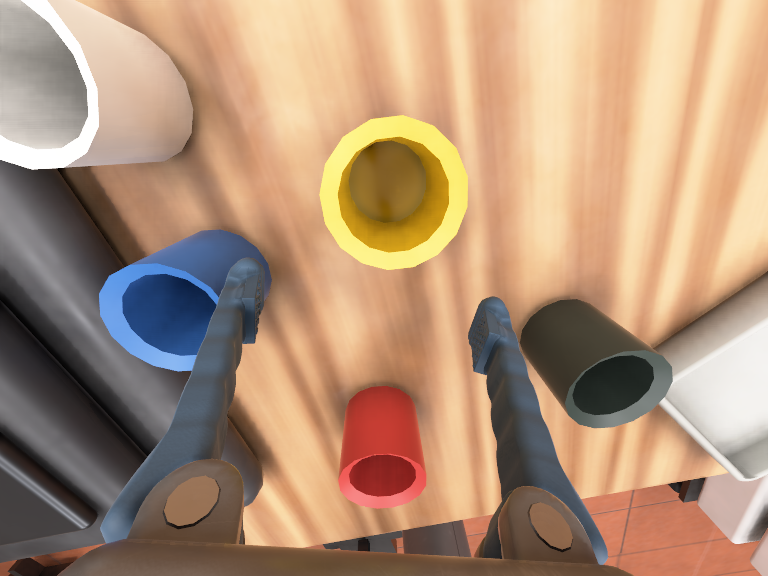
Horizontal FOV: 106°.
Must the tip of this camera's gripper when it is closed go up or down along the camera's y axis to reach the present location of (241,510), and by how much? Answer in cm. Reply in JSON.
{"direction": "down", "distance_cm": 3.7}

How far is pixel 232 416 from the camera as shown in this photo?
30.2cm

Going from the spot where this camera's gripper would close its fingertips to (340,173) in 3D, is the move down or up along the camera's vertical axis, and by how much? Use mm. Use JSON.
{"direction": "up", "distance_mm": 62}

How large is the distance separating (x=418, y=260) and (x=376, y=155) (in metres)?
0.092

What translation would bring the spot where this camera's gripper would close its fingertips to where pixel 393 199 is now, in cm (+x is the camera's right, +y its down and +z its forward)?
(1.4, -7.2, 3.7)

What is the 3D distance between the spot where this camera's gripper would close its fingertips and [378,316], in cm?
8.2

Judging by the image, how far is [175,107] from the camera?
166mm

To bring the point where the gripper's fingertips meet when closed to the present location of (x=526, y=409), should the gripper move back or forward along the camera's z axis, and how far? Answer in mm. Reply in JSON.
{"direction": "back", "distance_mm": 74}

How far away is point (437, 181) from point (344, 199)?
55 millimetres

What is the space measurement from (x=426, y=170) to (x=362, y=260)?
0.294 ft

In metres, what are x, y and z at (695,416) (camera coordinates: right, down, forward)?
(0.339, 0.140, 0.318)

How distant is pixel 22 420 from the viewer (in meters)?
0.178

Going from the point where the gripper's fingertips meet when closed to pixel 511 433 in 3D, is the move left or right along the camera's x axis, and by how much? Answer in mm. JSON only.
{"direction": "right", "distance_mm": 49}

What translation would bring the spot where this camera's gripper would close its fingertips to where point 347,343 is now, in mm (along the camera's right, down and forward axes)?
(-27, 43, 91)

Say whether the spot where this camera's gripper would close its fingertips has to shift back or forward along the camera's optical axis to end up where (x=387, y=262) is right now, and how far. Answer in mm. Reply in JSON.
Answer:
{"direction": "back", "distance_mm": 19}

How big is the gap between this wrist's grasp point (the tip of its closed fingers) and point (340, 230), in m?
0.048

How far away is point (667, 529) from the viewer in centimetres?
194.4

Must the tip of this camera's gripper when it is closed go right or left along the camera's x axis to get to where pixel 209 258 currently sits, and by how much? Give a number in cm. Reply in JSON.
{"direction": "left", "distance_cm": 9.7}

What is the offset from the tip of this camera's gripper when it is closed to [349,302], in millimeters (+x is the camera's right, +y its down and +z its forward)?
(-23, 5, 73)

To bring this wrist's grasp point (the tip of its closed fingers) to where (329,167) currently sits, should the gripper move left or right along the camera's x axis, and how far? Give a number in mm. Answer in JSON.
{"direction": "left", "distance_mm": 19}
